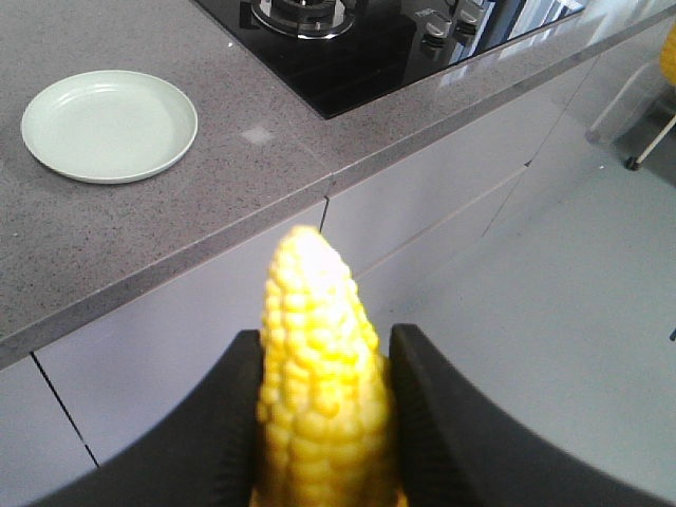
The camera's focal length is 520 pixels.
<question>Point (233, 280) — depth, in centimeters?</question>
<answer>70.0</answer>
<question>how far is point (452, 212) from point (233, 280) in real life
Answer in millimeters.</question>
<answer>690</answer>
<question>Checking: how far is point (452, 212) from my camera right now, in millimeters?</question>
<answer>1235</answer>
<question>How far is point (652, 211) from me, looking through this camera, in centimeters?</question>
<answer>205.5</answer>
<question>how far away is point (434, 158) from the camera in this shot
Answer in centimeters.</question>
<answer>88.8</answer>
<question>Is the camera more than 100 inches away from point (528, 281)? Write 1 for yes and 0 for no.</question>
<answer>0</answer>
